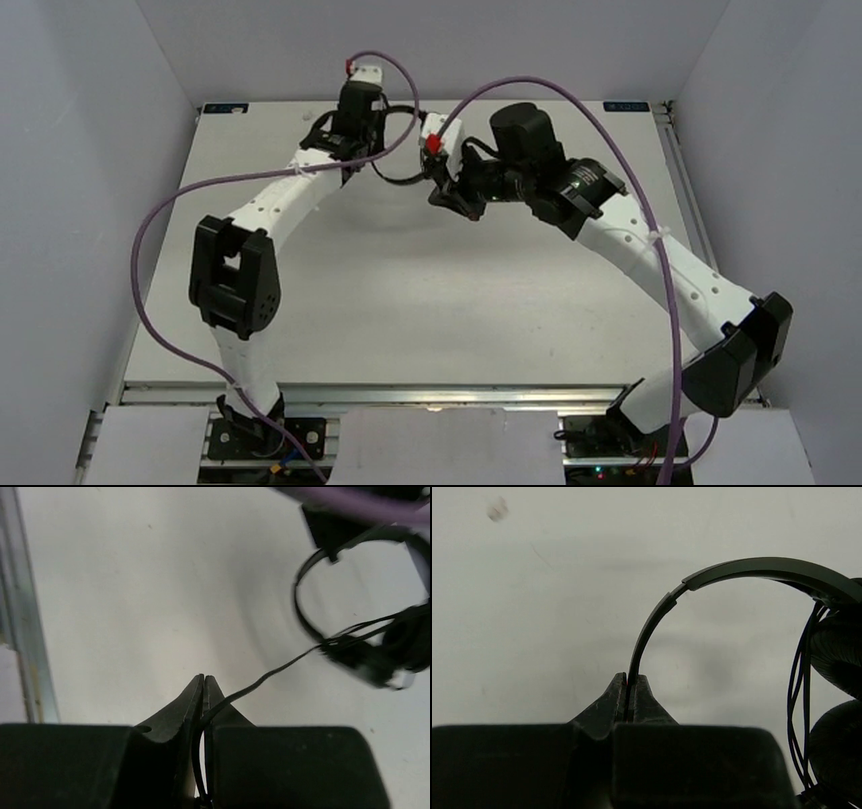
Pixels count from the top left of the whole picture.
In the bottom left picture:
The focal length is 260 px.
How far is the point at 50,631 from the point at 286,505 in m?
0.490

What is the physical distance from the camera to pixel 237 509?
500mm

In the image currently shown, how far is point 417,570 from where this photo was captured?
522 millimetres

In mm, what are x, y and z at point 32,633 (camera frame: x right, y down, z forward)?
(-293, -31, 417)

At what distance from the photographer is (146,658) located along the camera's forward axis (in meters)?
0.427

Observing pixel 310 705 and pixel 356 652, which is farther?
pixel 310 705

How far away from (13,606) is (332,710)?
0.557 m

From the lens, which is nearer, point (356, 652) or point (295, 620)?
point (356, 652)

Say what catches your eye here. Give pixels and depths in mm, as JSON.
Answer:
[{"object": "metal rail", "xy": [20, 601], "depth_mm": 427}]

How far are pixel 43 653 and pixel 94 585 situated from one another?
0.449ft

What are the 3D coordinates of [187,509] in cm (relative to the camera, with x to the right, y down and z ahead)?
(-5.1, -26.5, 48.7)

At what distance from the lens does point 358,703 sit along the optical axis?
17.81 inches

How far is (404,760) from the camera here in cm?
44.2

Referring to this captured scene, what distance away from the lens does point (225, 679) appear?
0.434 metres

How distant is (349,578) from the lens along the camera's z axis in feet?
1.636

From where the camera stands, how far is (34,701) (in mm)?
396

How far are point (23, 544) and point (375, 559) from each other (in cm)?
64.7

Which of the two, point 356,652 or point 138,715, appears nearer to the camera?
point 356,652
